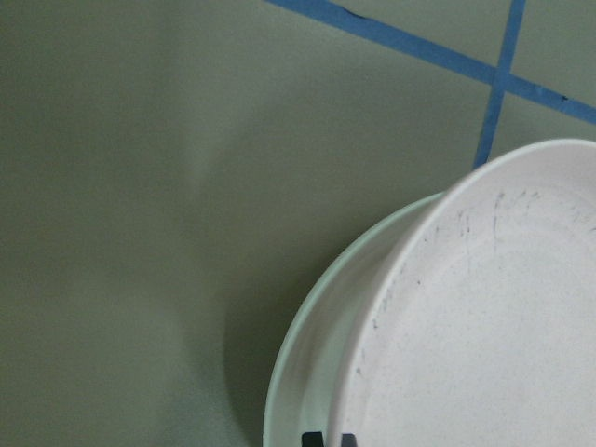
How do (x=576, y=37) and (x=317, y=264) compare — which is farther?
(x=576, y=37)

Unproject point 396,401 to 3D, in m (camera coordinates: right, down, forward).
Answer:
(0.042, 0.076, 0.186)

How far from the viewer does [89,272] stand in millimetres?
177

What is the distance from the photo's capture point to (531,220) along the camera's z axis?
0.691 ft

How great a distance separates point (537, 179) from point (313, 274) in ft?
0.368

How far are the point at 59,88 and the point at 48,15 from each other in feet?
0.085

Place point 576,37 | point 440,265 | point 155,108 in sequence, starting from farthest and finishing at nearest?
point 576,37 > point 440,265 > point 155,108

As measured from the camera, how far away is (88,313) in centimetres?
18.0

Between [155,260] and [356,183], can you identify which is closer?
[155,260]

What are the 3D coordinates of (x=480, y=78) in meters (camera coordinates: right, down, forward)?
(0.097, -0.079, 0.232)

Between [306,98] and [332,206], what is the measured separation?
0.052 meters

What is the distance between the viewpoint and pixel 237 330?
0.673ft

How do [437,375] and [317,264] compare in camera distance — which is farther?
[317,264]

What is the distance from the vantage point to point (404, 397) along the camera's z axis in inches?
7.38

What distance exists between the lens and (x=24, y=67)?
6.17 inches

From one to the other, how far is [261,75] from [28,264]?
122 mm

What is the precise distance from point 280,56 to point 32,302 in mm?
145

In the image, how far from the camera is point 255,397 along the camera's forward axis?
0.705 ft

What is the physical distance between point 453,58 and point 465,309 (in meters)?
0.128

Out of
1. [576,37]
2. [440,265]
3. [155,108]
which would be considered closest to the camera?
[155,108]

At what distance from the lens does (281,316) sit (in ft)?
0.696

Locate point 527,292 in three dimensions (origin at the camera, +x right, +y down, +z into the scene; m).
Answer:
(0.113, 0.033, 0.214)

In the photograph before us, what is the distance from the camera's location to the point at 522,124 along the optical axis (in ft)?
0.816
